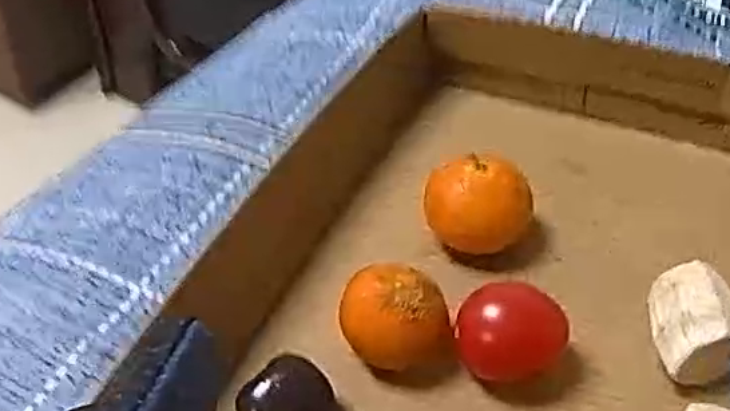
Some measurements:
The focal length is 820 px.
### What gripper opening do I need for the red tomato? Roughly is fine.
32 mm.

### Report the depth value at the red tomato. Roughly is fine.
220 mm.

